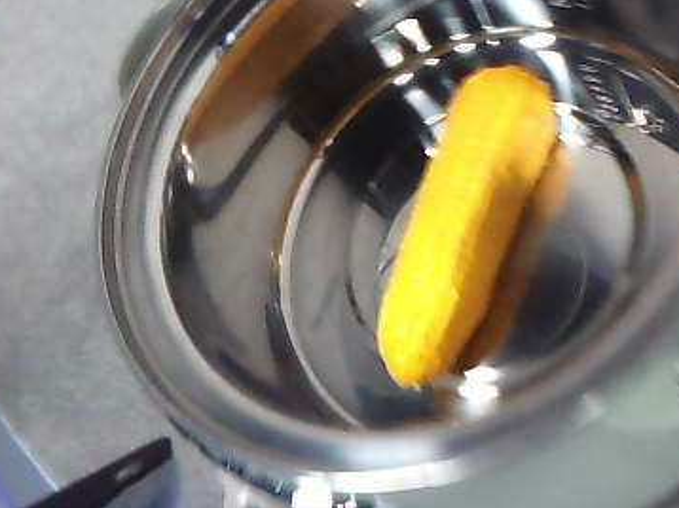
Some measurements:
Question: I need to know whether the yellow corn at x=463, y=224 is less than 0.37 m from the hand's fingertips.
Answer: Yes.

